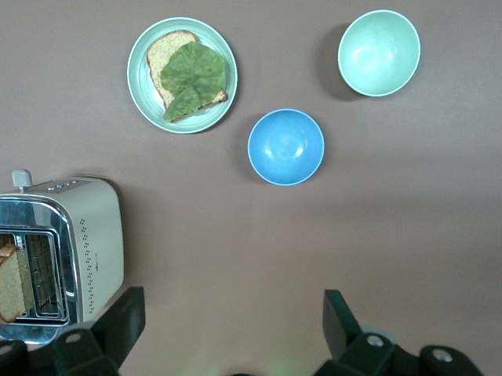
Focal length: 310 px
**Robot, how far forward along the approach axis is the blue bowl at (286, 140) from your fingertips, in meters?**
0.424m.

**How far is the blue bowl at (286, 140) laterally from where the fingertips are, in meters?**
Right 0.072m.

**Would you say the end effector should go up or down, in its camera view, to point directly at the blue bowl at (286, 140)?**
Up.

